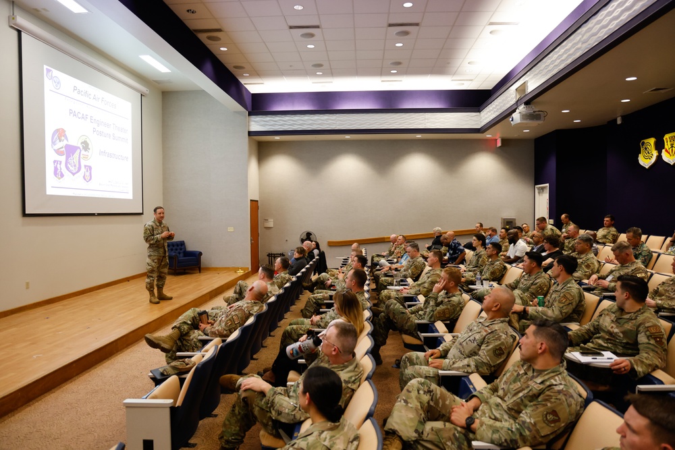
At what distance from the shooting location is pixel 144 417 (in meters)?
2.40

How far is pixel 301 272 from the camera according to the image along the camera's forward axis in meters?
6.88

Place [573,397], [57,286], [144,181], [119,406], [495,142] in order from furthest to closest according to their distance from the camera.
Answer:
[495,142], [144,181], [57,286], [119,406], [573,397]

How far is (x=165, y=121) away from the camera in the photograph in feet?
37.5

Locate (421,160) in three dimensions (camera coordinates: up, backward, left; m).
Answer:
(1.86, -12.66, -2.41)

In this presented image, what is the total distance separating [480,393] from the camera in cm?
256

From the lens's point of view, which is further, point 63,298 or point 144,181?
point 144,181

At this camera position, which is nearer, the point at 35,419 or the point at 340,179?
the point at 35,419

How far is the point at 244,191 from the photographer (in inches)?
448

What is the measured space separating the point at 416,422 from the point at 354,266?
12.5 ft

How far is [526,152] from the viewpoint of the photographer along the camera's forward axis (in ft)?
41.5

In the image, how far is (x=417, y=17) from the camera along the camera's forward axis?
698cm

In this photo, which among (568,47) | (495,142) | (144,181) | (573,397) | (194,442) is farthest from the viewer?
(495,142)

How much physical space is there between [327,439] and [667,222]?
9.20 meters

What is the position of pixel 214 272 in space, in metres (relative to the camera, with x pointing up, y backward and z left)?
(-1.21, -11.10, 3.08)

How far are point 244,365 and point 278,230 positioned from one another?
8904 mm

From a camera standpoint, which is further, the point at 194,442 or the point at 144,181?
the point at 144,181

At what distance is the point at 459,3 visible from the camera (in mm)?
6504

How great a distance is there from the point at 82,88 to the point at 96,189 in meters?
1.88

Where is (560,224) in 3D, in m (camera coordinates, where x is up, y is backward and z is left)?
(0.02, -11.35, -5.74)

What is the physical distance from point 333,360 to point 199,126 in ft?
32.7

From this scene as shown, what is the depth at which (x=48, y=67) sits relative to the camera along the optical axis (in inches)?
286

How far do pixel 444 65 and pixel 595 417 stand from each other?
8.93m
